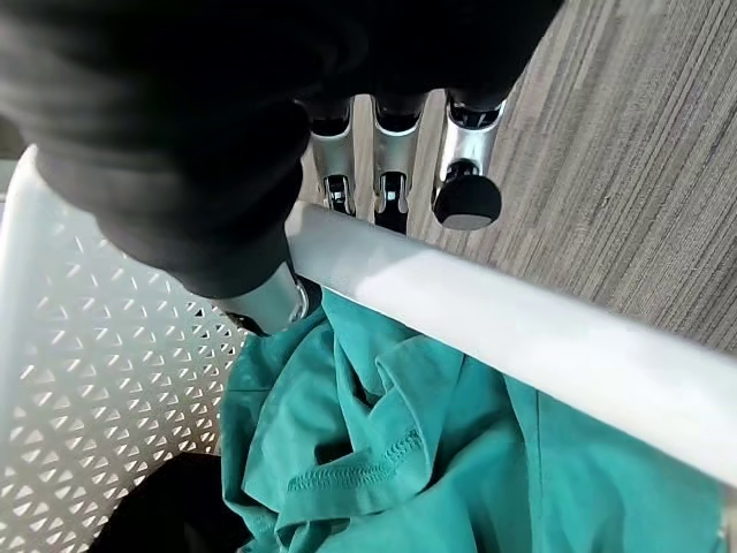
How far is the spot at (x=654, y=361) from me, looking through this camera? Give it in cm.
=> About 8.4 cm
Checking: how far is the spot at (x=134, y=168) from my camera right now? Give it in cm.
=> About 5.4 cm
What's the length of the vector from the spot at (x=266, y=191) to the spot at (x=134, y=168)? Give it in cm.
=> About 2.1 cm
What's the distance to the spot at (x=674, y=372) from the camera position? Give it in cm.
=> About 8.2 cm
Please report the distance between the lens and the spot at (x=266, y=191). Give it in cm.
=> About 6.8 cm
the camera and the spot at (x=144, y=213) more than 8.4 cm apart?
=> No
